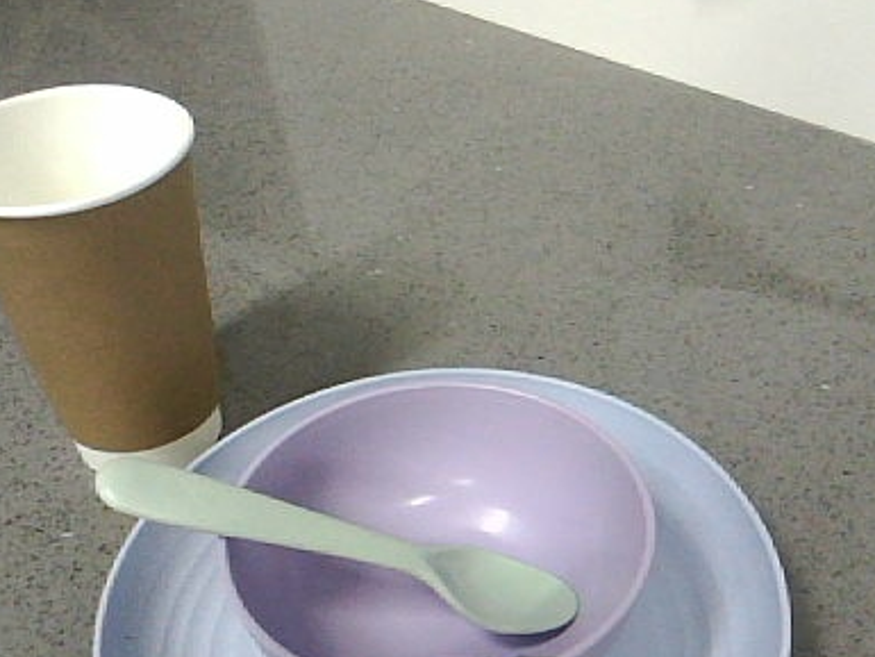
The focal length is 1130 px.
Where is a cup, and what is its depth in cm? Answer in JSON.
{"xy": [101, 151], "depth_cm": 43.2}
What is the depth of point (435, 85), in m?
0.723
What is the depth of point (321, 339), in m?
0.530
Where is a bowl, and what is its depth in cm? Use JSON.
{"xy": [439, 462], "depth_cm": 41.7}
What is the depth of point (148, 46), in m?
0.773
